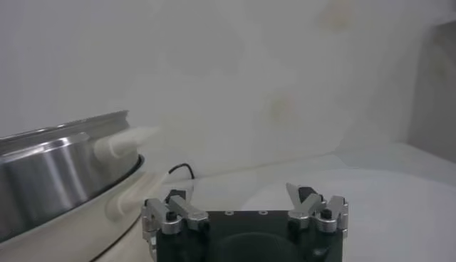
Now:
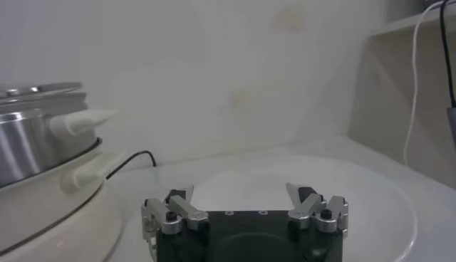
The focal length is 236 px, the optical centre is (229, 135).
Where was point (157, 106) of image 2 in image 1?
[196, 118]
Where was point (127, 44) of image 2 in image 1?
[165, 57]
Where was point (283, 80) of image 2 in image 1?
[329, 84]
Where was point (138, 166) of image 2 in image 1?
[176, 179]
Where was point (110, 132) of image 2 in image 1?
[152, 148]
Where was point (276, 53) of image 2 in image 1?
[320, 55]
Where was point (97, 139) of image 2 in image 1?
[140, 157]
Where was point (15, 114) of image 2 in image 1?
[62, 139]
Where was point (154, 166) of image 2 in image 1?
[193, 178]
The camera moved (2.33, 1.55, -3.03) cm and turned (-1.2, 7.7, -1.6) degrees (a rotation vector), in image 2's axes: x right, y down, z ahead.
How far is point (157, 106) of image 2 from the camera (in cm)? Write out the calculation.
In image 1: (196, 118)
Lens distortion: small
With the camera's turn undone = (196, 118) rotated by (1.2, -7.7, 1.6) degrees = (163, 111)
Parallax in x = 163 − 157 = 6 px, too small to triangulate
Depth ≈ 59.6 cm
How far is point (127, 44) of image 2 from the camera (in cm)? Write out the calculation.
In image 1: (165, 57)
Lens distortion: small
With the camera's turn undone = (165, 57) rotated by (1.2, -7.7, 1.6) degrees = (131, 45)
Parallax in x = 131 − 127 = 4 px, too small to triangulate
Depth ≈ 55.6 cm
